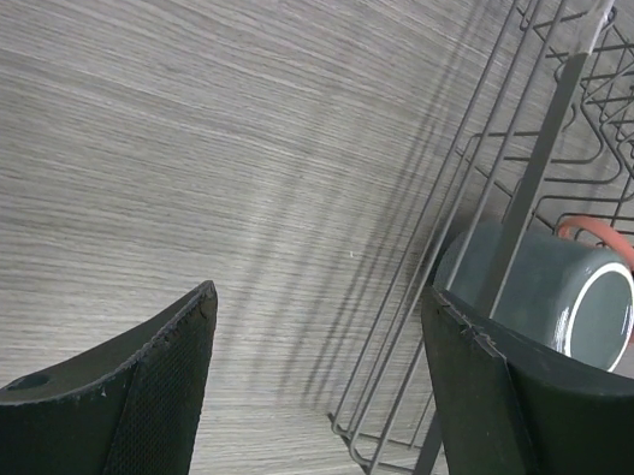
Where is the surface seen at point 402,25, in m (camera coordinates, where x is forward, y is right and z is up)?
(0.291, 0.053, 0.132)

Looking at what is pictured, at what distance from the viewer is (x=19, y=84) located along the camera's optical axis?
203 millimetres

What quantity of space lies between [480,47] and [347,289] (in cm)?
19.3

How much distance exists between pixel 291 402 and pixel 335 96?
18.6 cm

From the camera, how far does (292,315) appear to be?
0.283 meters

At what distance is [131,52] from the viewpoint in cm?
22.2

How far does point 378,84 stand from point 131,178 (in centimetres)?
15.4

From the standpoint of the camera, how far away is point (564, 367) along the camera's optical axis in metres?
0.080

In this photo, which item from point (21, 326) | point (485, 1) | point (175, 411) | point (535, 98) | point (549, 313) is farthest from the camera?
point (535, 98)

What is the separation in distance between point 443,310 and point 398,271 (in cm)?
19.9

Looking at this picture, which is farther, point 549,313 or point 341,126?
point 341,126

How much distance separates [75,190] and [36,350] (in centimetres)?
7.6

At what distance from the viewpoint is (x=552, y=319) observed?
0.236 meters

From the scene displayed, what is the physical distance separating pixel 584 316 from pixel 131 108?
0.825 ft

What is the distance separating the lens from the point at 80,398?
0.214ft

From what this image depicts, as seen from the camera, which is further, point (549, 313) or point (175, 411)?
point (549, 313)

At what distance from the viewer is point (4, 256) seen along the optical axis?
21.0 cm

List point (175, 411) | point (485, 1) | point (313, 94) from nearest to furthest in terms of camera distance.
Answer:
point (175, 411)
point (313, 94)
point (485, 1)

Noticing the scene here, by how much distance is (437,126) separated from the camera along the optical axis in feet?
1.035

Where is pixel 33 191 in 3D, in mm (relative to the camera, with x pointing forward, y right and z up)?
(211, -125, 20)

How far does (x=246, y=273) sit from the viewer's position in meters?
0.265

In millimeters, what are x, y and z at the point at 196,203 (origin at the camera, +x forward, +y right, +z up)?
(246, -62, 17)

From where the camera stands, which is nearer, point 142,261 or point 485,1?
point 142,261
